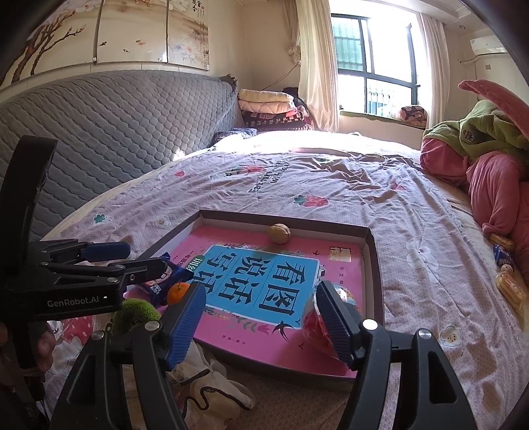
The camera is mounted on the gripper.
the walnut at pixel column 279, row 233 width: 1.3 inches.
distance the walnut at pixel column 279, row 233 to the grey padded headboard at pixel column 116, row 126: 33.6 inches.
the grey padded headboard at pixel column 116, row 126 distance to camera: 24.1 inches.
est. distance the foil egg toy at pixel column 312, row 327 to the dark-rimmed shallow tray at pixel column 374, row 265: 5.2 inches.
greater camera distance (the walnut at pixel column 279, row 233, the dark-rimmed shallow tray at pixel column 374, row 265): The walnut.
